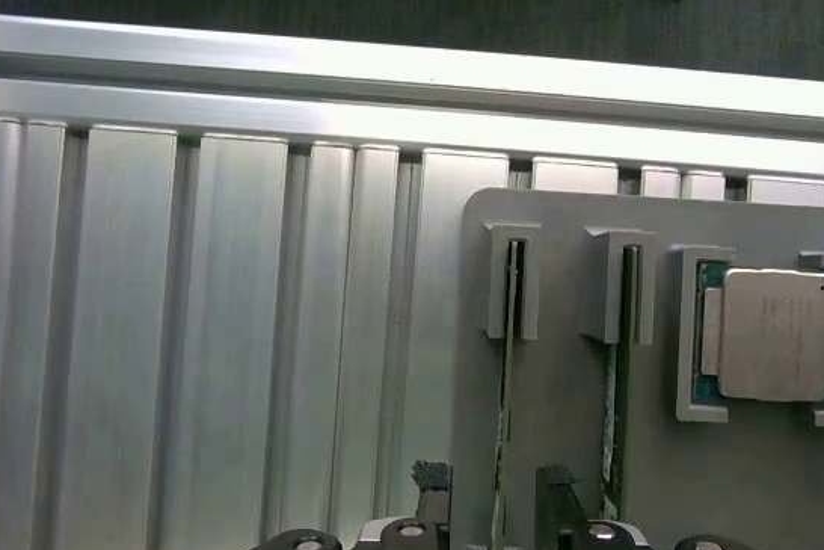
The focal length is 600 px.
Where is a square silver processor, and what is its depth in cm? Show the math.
Pixel: (776, 310)
Edge pixels: (774, 401), (781, 271)
Size in pixels = √((781 − 774)² + (401 − 271)²) = 130 px
Physical size ≈ 4.3 cm
Depth = focal length × physical size ÷ size in pixels = 600 × 4.3 ÷ 130 = 19.8 cm
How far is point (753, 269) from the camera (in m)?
0.20
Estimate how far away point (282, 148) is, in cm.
21.1
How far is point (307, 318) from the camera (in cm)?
21.0
